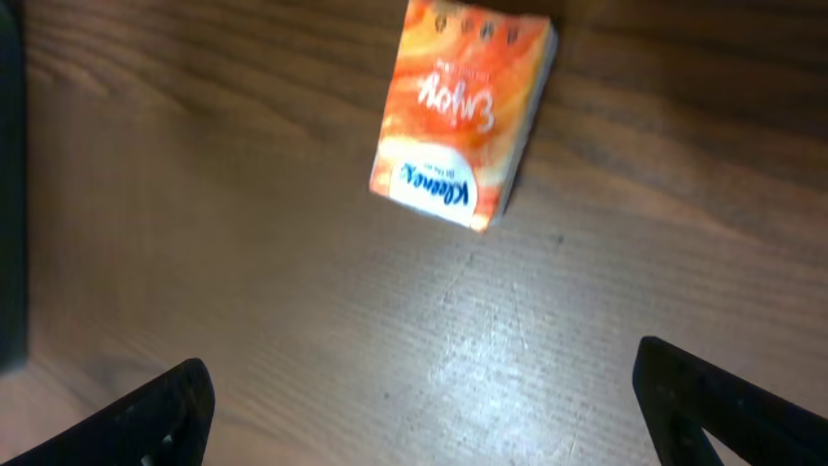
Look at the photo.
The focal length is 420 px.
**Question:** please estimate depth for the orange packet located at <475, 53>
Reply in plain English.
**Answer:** It's roughly 5.5 inches from the lens.

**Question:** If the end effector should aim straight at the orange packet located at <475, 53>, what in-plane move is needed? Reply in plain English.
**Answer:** 0.8 inches right and 2.6 inches up should do it.

